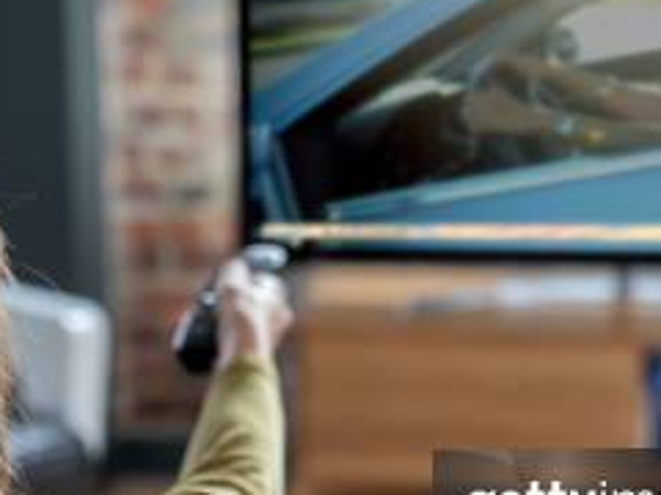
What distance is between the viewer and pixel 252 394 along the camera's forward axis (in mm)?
1502

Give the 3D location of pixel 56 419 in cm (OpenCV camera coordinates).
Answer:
(-46, 29, 340)

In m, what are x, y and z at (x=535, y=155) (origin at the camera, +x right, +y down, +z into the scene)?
(0.18, -0.08, 1.84)

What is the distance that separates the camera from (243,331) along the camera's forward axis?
1564mm

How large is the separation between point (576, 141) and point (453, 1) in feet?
0.55

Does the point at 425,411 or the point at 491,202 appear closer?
the point at 491,202

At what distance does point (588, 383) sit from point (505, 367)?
0.50ft

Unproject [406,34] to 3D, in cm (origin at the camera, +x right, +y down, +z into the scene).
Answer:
(7, -19, 185)

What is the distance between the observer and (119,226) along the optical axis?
4279 millimetres

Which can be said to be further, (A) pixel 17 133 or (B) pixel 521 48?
(A) pixel 17 133

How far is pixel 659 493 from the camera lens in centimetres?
161

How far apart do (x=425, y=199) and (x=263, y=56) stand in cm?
20

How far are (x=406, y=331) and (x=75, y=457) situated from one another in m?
0.76

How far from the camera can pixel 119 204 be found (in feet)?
14.0

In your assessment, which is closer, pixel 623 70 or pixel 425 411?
pixel 623 70

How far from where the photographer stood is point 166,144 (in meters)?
4.24

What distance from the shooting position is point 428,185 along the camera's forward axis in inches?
72.9

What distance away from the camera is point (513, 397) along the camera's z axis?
3739mm

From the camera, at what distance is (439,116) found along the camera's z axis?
1.83 m

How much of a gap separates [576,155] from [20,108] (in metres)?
2.37

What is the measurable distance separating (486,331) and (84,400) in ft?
2.44
